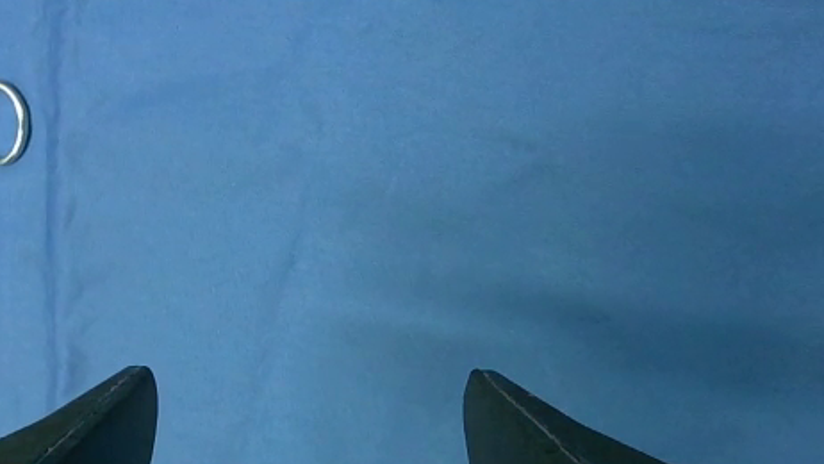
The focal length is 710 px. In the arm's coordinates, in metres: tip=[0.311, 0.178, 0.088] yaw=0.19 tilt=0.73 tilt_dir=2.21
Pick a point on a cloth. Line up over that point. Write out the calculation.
Cloth: pixel (391, 127)
Going straight down, the gripper lands at: (394, 290)
Error right in the picture ≈ -0.003 m
Error up in the picture ≈ 0.052 m
Picture right, in the arm's axes = (cos(yaw), sin(yaw)) = (cos(0.19), sin(0.19)) = (0.982, 0.189)
Picture up, in the arm's axes = (-sin(yaw), cos(yaw)) = (-0.189, 0.982)
Move = error right · picture right + error up · picture up = -0.003 · (0.982, 0.189) + 0.052 · (-0.189, 0.982) = (-0.013, 0.050) m
Target = tip + move = (0.311, 0.178) + (-0.013, 0.050) = (0.298, 0.228) m
Distance to move = √((-0.013)² + 0.050²) = 0.052 m
Lined up to begin with (within 0.02 m)? 0.052 ≥ 0.02, so no
